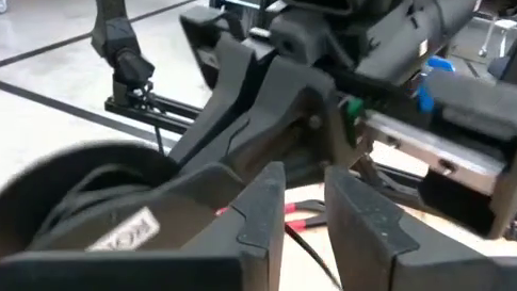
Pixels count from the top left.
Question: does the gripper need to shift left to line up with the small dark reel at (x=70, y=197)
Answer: yep

